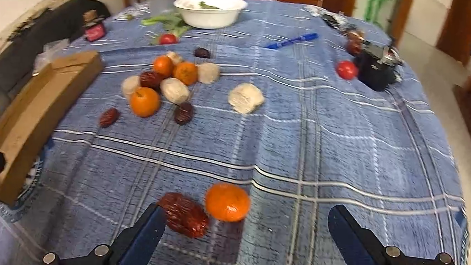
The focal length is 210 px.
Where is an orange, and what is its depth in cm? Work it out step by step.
Location: (227, 202)
Edges: (205, 198), (249, 206)
Apparent size = √((249 - 205)² + (206 - 198)²) = 45 px
Actual size ≈ 3.3 cm
Depth = focal length × actual size / apparent size = 210 × 3.3 / 45 = 15.4 cm
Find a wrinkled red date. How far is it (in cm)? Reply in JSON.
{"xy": [187, 218], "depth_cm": 14.5}
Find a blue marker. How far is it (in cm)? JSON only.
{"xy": [311, 36], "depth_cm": 36.8}
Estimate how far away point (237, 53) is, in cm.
31.5
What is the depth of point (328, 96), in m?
0.255
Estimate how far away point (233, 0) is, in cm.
40.2
